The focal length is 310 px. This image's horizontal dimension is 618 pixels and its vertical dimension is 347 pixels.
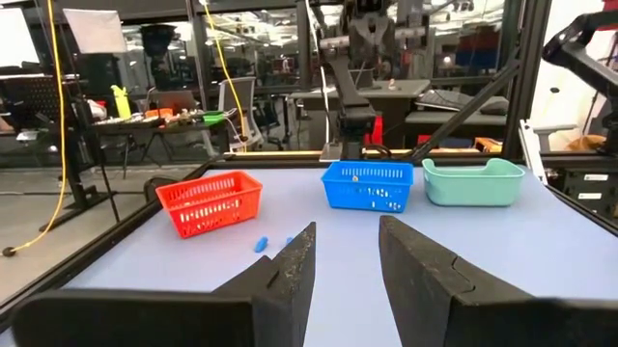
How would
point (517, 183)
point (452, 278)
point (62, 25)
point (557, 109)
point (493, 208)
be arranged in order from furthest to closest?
point (62, 25) → point (557, 109) → point (493, 208) → point (517, 183) → point (452, 278)

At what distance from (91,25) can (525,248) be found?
3120 millimetres

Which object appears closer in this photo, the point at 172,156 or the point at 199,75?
the point at 199,75

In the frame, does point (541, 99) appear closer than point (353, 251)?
No

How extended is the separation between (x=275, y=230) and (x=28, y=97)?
7.700 feet

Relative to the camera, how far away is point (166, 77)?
3202mm

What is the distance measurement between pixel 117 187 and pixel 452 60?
11.813ft

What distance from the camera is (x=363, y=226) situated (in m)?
0.49

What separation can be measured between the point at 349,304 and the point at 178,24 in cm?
346.7

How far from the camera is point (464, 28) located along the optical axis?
10.006 feet

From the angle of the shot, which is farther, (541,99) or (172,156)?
(172,156)

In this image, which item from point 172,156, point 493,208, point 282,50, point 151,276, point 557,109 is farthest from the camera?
point 172,156

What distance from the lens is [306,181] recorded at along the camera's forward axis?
68.5 cm

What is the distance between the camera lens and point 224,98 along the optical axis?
8.608ft

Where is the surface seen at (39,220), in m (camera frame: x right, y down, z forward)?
(-2.119, 0.338, 2.403)

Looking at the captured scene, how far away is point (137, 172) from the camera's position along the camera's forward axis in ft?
11.60

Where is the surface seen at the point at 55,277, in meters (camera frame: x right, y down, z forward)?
(-0.314, 0.123, 0.379)

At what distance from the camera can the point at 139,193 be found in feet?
9.60

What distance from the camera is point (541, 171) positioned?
631 mm

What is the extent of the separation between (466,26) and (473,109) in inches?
116.04

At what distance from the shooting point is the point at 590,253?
15.53 inches

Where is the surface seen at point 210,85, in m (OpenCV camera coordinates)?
(-0.992, -0.902, 3.068)

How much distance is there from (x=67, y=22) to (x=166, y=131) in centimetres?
145.3
